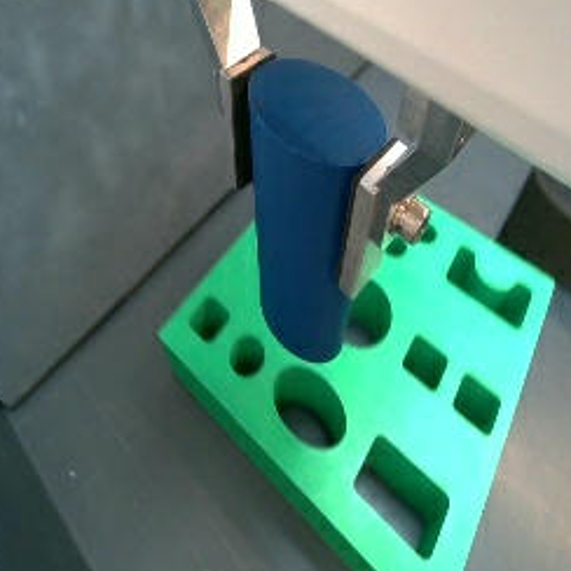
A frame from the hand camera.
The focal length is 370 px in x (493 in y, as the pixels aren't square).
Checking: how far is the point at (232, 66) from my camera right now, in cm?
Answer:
roughly 13.8 cm
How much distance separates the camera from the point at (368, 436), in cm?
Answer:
roughly 24.6 cm
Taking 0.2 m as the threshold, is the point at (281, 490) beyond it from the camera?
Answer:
yes
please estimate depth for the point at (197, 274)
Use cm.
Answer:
roughly 36.8 cm
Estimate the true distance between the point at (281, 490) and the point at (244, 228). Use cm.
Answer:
roughly 21.0 cm
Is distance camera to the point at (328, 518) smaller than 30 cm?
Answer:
yes
